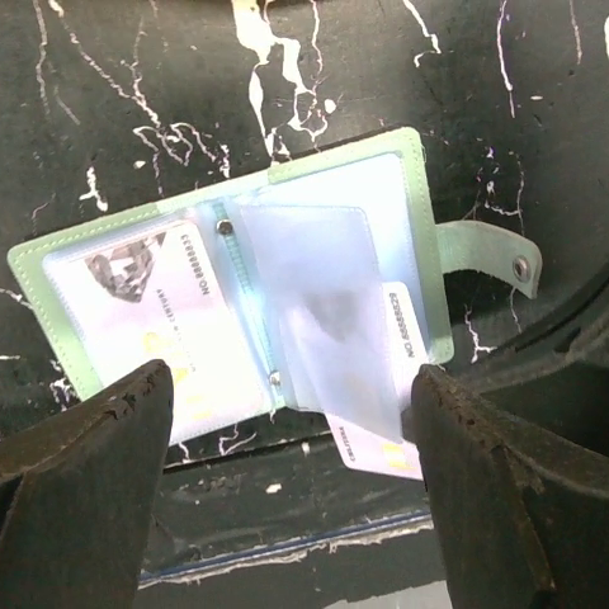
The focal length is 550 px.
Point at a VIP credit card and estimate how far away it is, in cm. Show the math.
Position in the image: (138, 284)
Opposite edges: (92, 365), (227, 306)
Size in the image = √((227 - 92)² + (365 - 306)²) = 147 px
True size ≈ 5.9 cm
Distance from the camera = focal length · true size / size in the image = 550 · 5.9 / 147 = 22.1 cm
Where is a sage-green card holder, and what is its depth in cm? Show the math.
Position in the image: (223, 279)
Opposite edges: (72, 382), (532, 243)
Size in the image = √((532 - 72)² + (382 - 243)²) = 481 px
True size ≈ 19.8 cm
Distance from the camera = focal length · true size / size in the image = 550 · 19.8 / 481 = 22.6 cm
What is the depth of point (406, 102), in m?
0.201
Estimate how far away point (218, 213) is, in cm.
20.6
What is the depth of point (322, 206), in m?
0.205
